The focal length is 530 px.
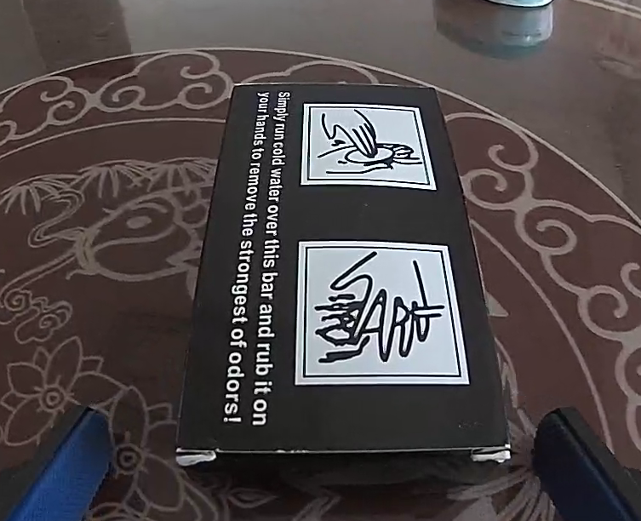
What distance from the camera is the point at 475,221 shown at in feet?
0.512

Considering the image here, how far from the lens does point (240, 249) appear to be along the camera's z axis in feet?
0.346

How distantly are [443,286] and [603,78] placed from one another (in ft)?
0.587

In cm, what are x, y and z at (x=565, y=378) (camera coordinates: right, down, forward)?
(6.4, 3.1, 12.5)

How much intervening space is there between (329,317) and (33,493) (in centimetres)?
6.3

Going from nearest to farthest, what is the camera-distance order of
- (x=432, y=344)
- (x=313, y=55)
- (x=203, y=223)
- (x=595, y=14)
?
(x=432, y=344) → (x=203, y=223) → (x=313, y=55) → (x=595, y=14)

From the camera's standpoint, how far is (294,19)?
9.13 inches

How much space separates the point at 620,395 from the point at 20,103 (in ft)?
0.824

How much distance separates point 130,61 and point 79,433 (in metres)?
0.176

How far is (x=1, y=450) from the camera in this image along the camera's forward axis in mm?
111

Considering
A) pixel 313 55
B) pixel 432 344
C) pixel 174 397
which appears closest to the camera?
pixel 432 344

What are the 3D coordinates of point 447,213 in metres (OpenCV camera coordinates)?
(0.027, -0.010, 0.111)

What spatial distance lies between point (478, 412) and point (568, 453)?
2.7 centimetres

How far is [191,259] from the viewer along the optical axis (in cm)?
14.8

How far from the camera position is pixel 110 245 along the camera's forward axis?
15.1 centimetres

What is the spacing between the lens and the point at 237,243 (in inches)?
4.20

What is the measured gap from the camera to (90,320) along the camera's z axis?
0.136 meters

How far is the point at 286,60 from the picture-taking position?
0.687 feet

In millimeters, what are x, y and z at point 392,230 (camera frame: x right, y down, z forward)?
(15, -6, 108)

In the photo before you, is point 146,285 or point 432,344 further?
point 146,285

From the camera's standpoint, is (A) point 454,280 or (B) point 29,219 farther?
(B) point 29,219

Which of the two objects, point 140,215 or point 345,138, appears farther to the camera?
point 140,215

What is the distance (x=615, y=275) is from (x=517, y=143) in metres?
0.062
